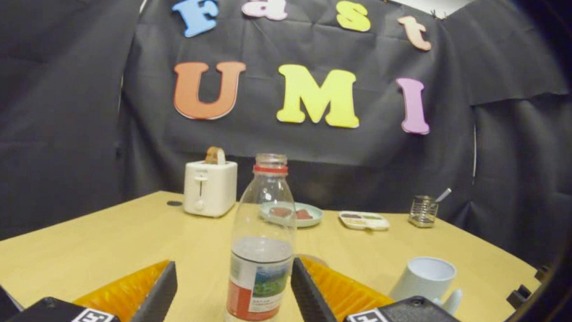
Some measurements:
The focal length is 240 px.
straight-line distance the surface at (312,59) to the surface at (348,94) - 9.2 inches.
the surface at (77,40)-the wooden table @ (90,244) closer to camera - The wooden table @ (90,244).
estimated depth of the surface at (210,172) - 23.6 inches.
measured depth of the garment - Can't see any garment.
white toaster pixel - (210,187)
